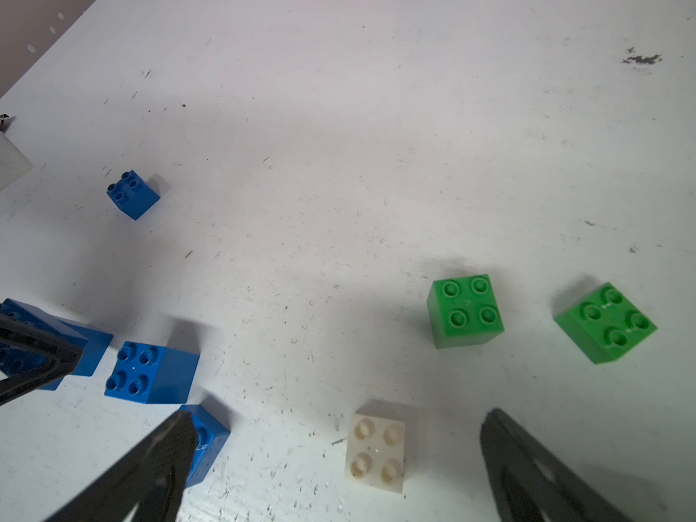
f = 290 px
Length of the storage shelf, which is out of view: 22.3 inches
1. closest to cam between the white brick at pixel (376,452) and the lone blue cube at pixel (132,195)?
the white brick
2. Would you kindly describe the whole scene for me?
Several toy building bricks are spread out, with blue ones on the left, two green ones on the right and a whitish one near the bottom centre. Dark gripper fingers reach in from the bottom of the picture, and another dark, pointed shape appears at the left edge near the blue bricks.
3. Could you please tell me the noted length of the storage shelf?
22.3 inches
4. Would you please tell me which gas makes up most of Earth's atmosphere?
Nitrogen
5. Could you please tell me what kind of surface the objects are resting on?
A scuffed white flat surface
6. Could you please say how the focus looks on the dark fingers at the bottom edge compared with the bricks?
The fingers are blurrier than the bricks
